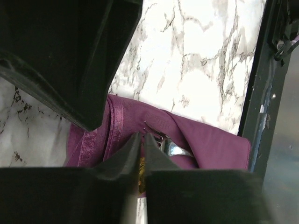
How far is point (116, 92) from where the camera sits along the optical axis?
0.542ft

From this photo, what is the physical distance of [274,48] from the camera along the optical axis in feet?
1.143

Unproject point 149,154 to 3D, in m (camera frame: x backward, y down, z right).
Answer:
(-0.097, 0.021, -0.001)

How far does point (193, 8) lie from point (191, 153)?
0.169 m

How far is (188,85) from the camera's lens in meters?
0.221

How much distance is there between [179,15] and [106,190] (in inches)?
8.17

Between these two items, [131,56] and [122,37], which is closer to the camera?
[122,37]

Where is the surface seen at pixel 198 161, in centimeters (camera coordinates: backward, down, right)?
(-20.8, 5.4, 5.5)

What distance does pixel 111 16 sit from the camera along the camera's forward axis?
0.084 metres

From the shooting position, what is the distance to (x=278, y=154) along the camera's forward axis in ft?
1.377

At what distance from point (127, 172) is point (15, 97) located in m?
0.098

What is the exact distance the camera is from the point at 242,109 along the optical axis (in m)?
0.307

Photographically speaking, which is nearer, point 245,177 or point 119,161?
point 245,177

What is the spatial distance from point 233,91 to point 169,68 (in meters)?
0.135

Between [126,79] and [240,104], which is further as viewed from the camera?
[240,104]

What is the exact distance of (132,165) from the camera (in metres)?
0.098

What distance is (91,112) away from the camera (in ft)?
0.342
